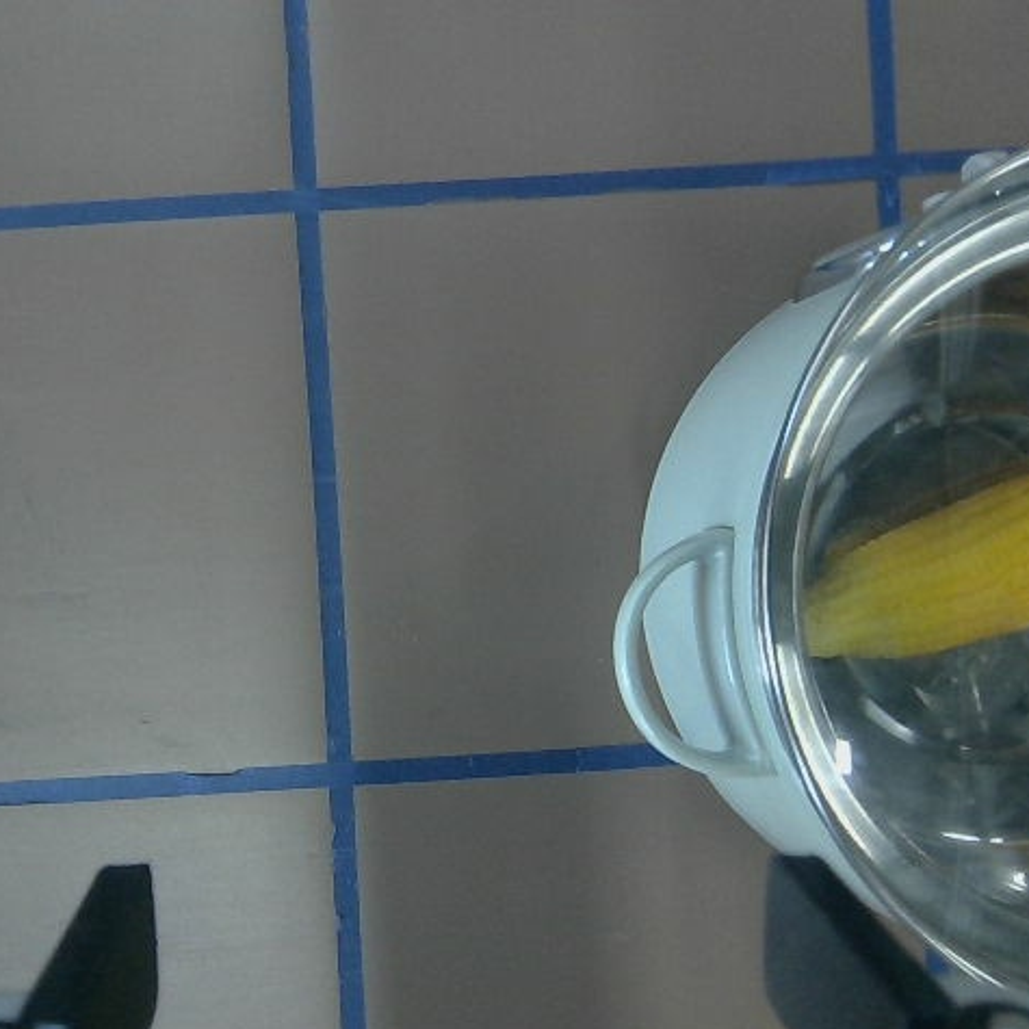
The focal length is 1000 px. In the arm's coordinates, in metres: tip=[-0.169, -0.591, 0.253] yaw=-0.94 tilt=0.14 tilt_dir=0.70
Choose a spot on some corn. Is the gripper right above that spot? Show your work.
Corn: pixel (962, 575)
Going straight down, the gripper lands at: (411, 686)
Offset right in the image ≈ 0.178 m
Offset up in the image ≈ 0.046 m
Image right, in the arm's axes = (cos(yaw), sin(yaw)) = (cos(-0.94), sin(-0.94)) = (0.590, -0.808)
Image up, in the arm's axes = (-sin(yaw), cos(yaw)) = (0.808, 0.590)
Move = offset right * image right + offset up * image up = 0.178 * (0.590, -0.808) + 0.046 * (0.808, 0.590) = (0.142, -0.117) m
New position = tip + move = (-0.169, -0.591) + (0.142, -0.117) = (-0.027, -0.708) m
Length of the move = sqrt(0.142^2 + (-0.117)^2) = 0.184 m
Lined up (within 0.02 m)? 0.184 >= 0.02, so no
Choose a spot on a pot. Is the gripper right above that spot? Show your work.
Pot: pixel (895, 391)
Going straight down, the gripper lands at: (411, 686)
Offset right in the image ≈ 0.173 m
Offset up in the image ≈ 0.111 m
Image right, in the arm's axes = (cos(yaw), sin(yaw)) = (cos(-0.94), sin(-0.94)) = (0.590, -0.808)
Image up, in the arm's axes = (-sin(yaw), cos(yaw)) = (0.808, 0.590)
Move = offset right * image right + offset up * image up = 0.173 * (0.590, -0.808) + 0.111 * (0.808, 0.590) = (0.192, -0.074) m
New position = tip + move = (-0.169, -0.591) + (0.192, -0.074) = (0.023, -0.665) m
Length of the move = sqrt(0.192^2 + (-0.074)^2) = 0.206 m
Lined up (within 0.02 m)? 0.206 >= 0.02, so no
